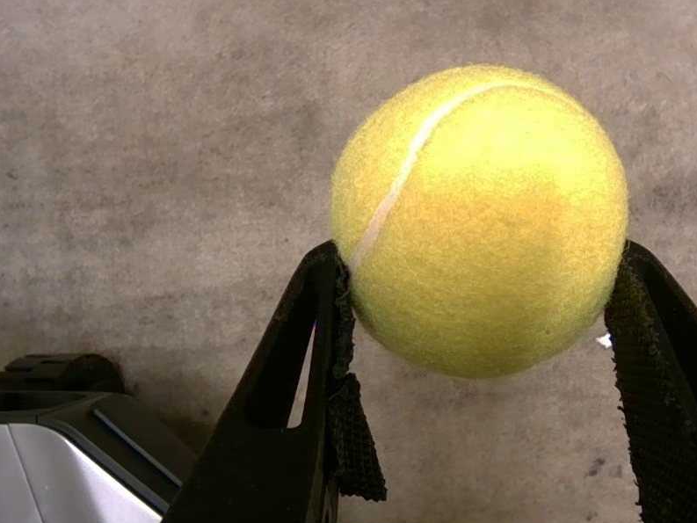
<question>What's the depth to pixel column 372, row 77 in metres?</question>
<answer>0.545 m</answer>
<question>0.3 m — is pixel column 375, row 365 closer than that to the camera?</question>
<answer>No</answer>
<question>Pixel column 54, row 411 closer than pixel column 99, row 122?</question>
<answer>Yes</answer>
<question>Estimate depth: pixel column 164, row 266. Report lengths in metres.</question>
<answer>0.575 m</answer>
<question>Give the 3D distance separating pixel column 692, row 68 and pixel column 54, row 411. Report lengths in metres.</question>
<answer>0.580 m</answer>
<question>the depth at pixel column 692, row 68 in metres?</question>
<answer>0.504 m</answer>
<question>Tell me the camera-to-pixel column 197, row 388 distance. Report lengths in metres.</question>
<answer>0.573 m</answer>
